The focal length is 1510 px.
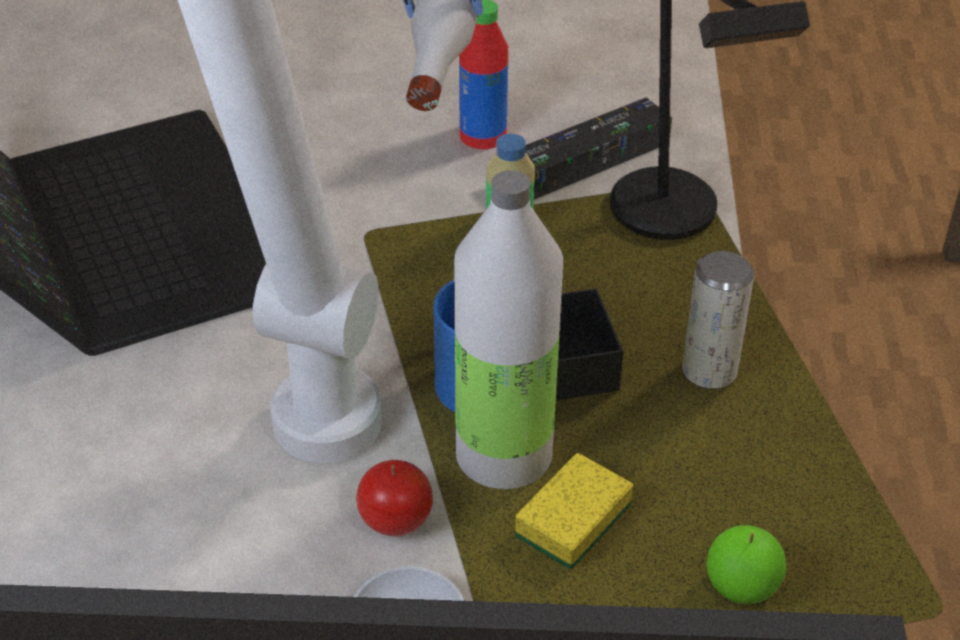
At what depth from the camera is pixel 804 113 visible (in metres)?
3.135

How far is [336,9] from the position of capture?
6.371 ft

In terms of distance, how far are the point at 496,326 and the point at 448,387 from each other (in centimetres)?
20.0

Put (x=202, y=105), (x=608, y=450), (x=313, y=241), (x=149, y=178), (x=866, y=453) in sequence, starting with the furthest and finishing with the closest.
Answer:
(x=866, y=453)
(x=202, y=105)
(x=149, y=178)
(x=608, y=450)
(x=313, y=241)

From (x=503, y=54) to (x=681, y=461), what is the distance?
524mm

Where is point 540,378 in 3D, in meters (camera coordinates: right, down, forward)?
(0.051, 0.049, 1.272)

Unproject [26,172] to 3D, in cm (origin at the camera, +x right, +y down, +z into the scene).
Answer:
(-50.0, -16.3, 166.9)

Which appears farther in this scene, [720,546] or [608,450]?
[608,450]

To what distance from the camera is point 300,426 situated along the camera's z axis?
1.360 m

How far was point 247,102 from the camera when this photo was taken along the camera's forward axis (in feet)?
3.432

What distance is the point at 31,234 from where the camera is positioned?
1.553m

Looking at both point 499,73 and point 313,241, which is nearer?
point 313,241

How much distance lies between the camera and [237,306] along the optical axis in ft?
4.968

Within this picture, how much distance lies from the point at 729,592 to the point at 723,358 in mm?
259

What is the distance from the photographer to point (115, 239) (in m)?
1.584

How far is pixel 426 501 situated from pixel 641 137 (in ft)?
1.937

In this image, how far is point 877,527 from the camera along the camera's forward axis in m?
1.322
